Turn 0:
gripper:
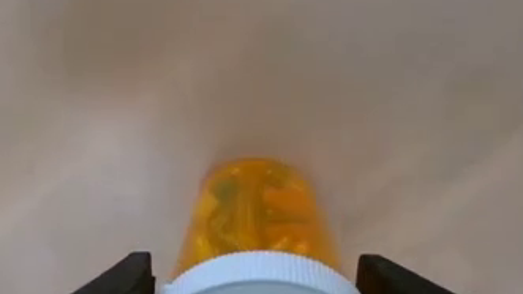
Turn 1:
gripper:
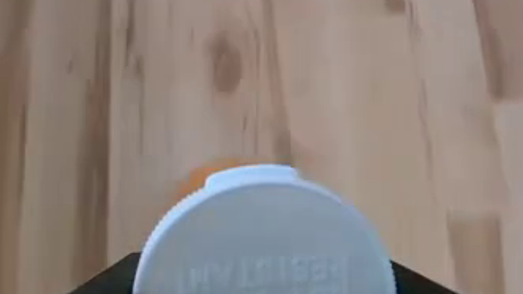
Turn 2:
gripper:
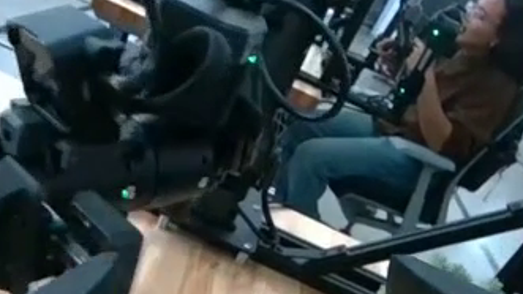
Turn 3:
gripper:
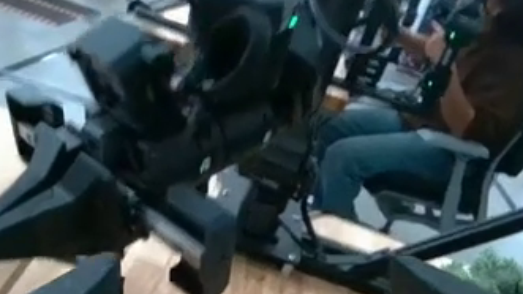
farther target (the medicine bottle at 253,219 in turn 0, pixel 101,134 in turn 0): Pixel 101,134 in turn 0.
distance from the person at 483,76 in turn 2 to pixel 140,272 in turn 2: 1.462 metres.
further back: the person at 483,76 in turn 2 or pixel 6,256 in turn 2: The person at 483,76 in turn 2.
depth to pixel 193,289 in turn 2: 0.539 metres.
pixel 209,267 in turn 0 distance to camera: 0.089 metres.
